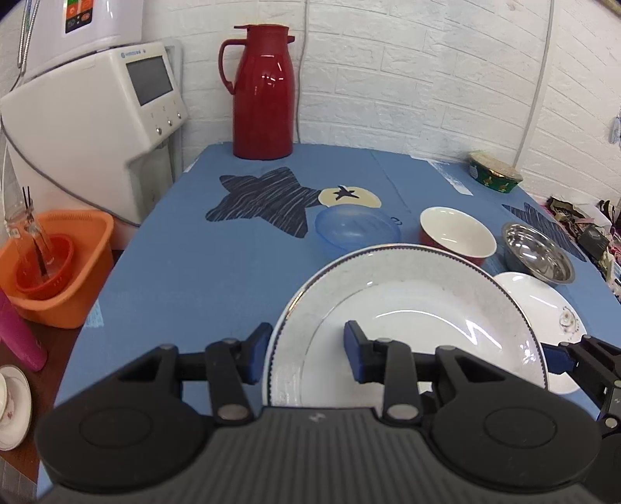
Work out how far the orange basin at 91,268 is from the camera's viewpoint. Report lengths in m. approximately 0.379m
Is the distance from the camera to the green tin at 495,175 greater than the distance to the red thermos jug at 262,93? yes
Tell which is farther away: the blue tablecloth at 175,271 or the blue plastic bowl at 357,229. the blue plastic bowl
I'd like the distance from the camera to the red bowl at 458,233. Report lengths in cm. approximately 37.3cm
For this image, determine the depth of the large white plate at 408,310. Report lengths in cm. approximately 16.8cm
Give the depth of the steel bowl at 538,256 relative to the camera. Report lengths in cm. approximately 37.1cm
